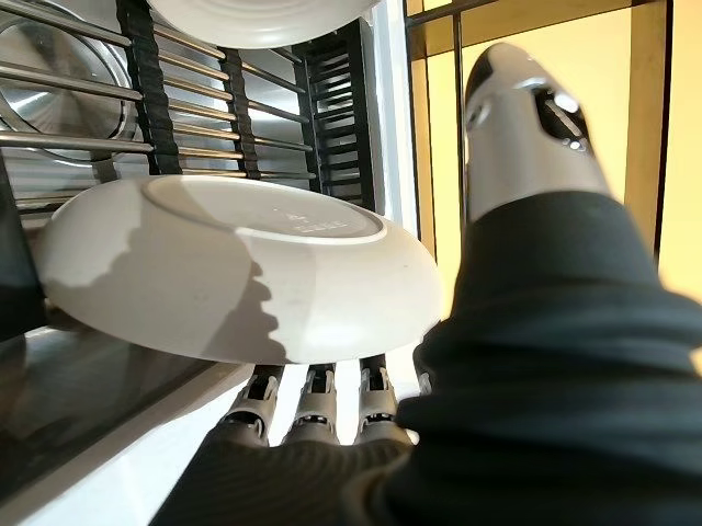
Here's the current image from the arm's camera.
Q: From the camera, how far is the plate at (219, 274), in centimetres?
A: 10.3cm.
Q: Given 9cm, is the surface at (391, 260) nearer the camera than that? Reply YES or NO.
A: NO.
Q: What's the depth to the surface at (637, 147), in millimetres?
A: 439mm.
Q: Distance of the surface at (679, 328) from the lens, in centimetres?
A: 4.8cm.
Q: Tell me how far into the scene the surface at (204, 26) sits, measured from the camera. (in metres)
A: 0.220m.
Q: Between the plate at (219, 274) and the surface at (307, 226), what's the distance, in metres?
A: 0.058m.
